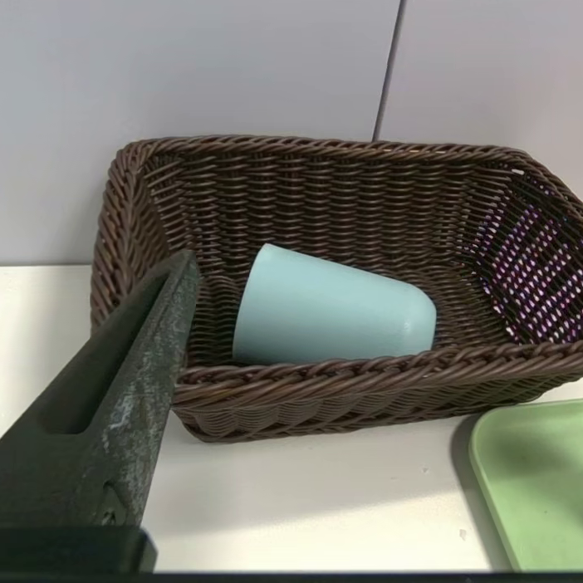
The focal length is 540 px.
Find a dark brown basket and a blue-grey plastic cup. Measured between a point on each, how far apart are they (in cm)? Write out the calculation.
Dark brown basket: at (449, 216), depth: about 41.9 cm
Blue-grey plastic cup: at (324, 310), depth: about 28.3 cm
Offset across the image: about 11.3 cm
Depth offset = 41.9 - 28.3 = 13.6 cm
Total distance = sqrt(offset across the image^2 + depth offset^2) = sqrt(11.3^2 + 13.6^2) = 17.7 cm
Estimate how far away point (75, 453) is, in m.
0.07
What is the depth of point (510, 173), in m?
0.40
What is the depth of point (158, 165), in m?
0.33
